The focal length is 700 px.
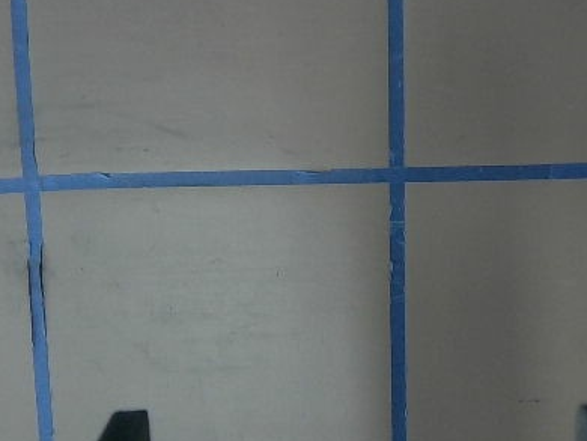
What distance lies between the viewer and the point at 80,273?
1.535 ft

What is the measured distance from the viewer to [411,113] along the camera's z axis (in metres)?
0.437

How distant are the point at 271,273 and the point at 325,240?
4.2 centimetres

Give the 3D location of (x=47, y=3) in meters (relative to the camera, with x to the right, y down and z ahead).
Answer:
(-0.157, -0.138, 0.439)

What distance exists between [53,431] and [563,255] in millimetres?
360

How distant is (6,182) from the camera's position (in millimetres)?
461

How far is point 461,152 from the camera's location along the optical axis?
43.9 centimetres

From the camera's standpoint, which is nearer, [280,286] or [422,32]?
[422,32]

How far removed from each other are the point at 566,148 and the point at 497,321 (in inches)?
4.72

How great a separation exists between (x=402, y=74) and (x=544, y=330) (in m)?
0.190

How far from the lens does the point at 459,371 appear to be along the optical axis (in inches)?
18.26

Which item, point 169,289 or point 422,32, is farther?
point 169,289

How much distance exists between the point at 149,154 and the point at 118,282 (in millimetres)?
88

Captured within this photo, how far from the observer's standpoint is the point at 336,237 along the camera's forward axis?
1.488ft

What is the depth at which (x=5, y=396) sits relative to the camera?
0.486 m

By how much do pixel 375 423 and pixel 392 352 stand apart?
50 mm

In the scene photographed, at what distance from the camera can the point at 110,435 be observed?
137mm

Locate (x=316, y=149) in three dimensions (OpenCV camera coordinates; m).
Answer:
(0.015, -0.045, 0.444)

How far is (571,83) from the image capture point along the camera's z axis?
16.84 inches

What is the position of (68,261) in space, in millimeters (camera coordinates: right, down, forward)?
(-149, 27, 467)
